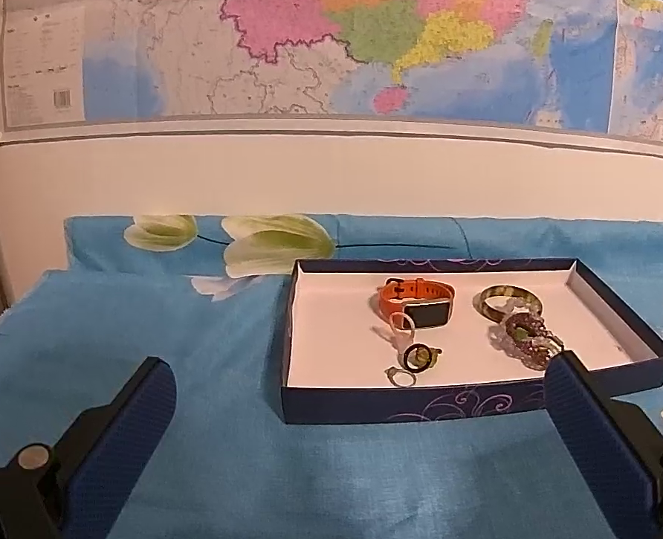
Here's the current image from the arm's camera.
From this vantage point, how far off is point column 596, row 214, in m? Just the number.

0.514

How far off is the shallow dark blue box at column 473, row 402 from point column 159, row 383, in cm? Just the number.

22.8

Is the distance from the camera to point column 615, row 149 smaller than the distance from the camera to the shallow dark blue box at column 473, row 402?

no

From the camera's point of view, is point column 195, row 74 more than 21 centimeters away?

yes

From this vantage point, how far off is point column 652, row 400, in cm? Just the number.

27.8

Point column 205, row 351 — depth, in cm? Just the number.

34.7

